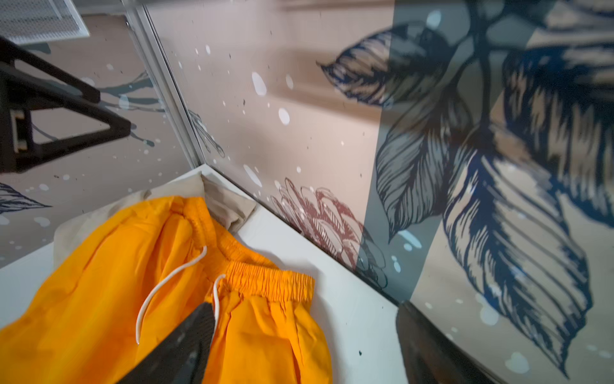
Question: Rotate the picture 90 degrees clockwise: which edge, top or bottom, is the white drawstring @ (180,268) now closer to?
Answer: Top.

Question: If I tell the robot to shift its gripper rightward in the camera frame, will that help it reach the white drawstring @ (180,268)?
Answer: No.

